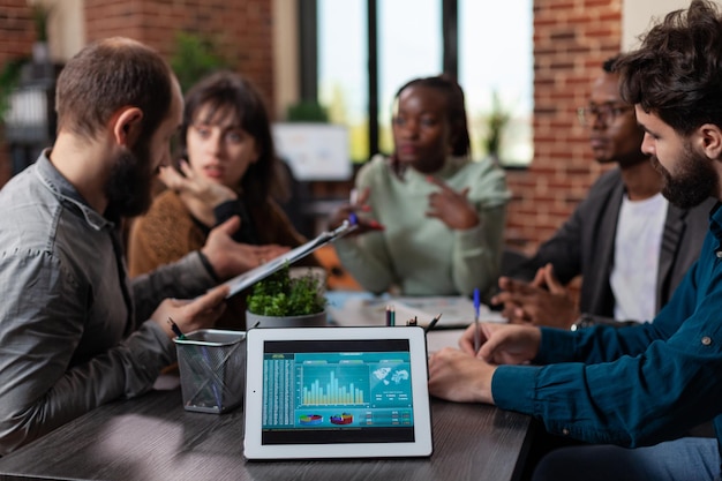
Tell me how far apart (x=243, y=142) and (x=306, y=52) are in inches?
164

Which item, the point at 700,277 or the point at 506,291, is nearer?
the point at 700,277

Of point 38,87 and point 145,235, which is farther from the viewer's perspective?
point 38,87

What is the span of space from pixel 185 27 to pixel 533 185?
243 cm

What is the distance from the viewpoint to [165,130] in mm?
1757

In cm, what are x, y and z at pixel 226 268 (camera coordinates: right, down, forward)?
(-32, 7, 206)

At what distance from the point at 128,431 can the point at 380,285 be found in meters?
1.34

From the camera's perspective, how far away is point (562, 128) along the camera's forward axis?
506cm

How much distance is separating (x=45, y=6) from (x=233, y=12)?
1396mm

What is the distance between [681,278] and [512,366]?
93 centimetres

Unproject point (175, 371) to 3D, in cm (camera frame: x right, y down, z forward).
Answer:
(-39, 27, 180)

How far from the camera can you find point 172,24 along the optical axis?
542 cm

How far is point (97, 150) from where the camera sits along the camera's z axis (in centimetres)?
166

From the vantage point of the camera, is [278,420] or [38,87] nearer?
[278,420]

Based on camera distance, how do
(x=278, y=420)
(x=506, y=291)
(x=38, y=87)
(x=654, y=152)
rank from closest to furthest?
1. (x=278, y=420)
2. (x=654, y=152)
3. (x=506, y=291)
4. (x=38, y=87)

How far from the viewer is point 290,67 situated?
6.39 m

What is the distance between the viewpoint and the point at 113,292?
166 centimetres

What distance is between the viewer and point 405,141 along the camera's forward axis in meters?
2.52

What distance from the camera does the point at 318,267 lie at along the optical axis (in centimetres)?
253

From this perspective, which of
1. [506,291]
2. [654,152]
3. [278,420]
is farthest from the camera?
[506,291]

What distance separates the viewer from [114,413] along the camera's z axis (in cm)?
142

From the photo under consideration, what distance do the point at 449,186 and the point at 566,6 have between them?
9.20ft

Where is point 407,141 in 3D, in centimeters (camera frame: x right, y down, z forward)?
(14, -29, 251)
